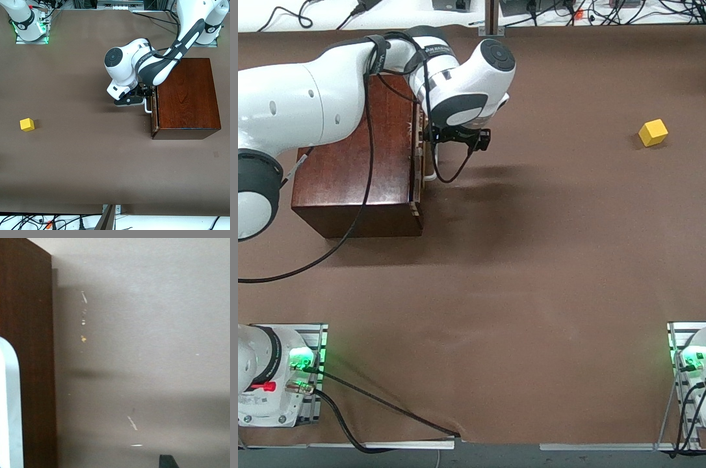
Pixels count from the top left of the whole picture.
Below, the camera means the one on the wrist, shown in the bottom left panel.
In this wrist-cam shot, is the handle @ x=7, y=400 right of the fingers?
no
